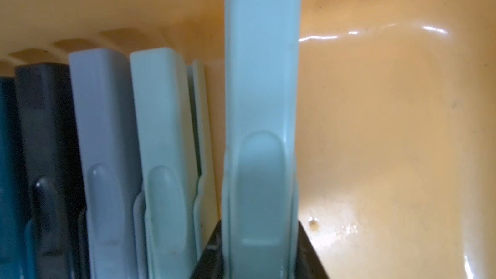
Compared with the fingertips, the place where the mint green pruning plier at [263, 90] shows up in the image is higher.
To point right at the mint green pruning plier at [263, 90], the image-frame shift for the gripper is up.
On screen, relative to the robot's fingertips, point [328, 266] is lower.
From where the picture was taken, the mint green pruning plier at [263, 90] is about 0.062 metres away.
